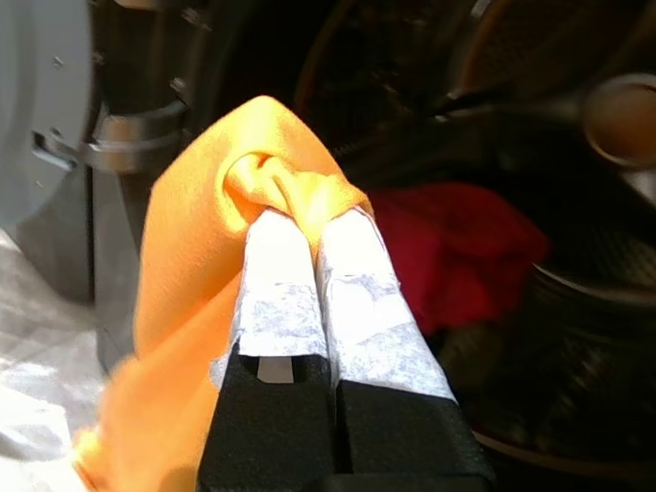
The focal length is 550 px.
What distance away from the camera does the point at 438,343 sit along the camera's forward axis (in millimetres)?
557

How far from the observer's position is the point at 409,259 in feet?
1.761

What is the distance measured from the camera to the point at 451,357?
570 mm

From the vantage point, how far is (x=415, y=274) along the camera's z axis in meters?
0.528

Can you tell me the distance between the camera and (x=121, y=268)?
1.880 ft

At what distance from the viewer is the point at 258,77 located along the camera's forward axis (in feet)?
1.358
